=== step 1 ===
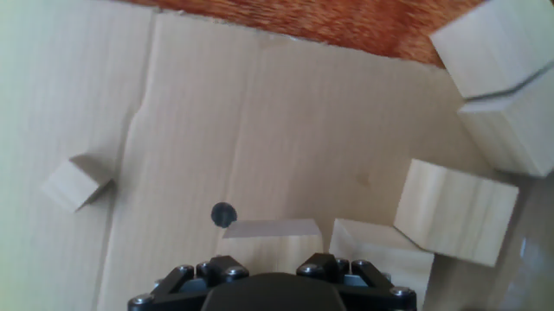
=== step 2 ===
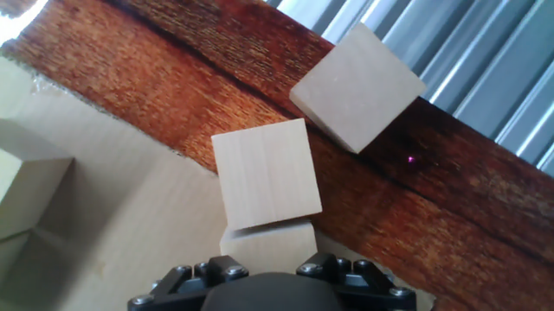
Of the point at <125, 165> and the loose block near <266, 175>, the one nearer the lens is the loose block near <266, 175>.
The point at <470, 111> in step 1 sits 31.7 cm from the camera.
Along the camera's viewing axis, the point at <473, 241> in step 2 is 30.6 cm out.
